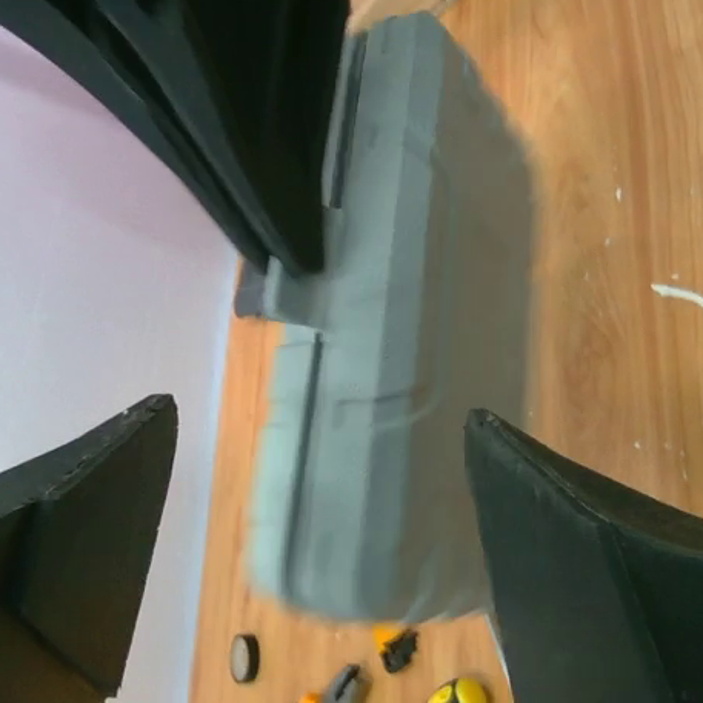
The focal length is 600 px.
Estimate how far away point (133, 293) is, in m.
0.775
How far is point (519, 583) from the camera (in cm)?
10.8
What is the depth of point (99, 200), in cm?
77.8
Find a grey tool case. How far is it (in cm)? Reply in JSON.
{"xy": [405, 340], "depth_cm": 16.6}
